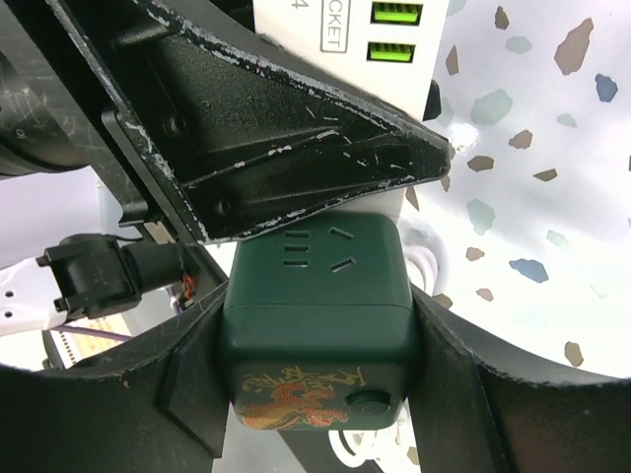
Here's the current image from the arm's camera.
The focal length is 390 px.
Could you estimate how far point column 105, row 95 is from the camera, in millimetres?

It's about 103 mm away.

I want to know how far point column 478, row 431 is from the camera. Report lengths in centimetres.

It's about 7.0 cm away.

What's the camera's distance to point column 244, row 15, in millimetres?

Maybe 122 mm.

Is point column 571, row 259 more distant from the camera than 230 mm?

Nope

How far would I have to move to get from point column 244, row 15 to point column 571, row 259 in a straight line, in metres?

My estimate is 0.178 m.

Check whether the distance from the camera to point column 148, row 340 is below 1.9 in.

Nope

